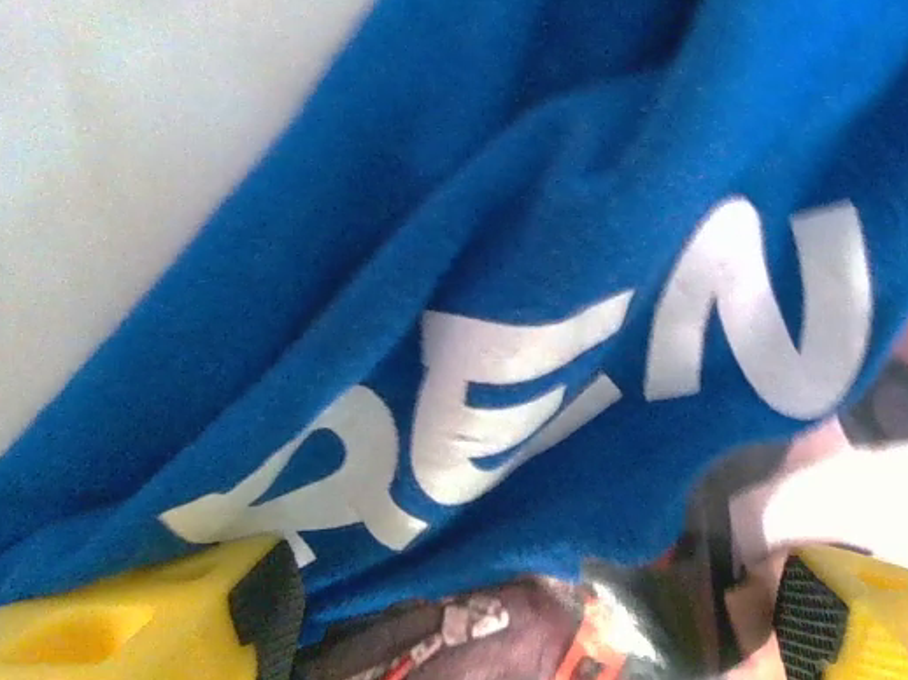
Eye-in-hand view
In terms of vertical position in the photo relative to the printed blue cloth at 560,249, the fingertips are further down.
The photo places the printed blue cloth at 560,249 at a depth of 0.074 meters.
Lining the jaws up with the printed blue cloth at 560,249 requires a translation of 0.002 meters right and 0.047 meters up.
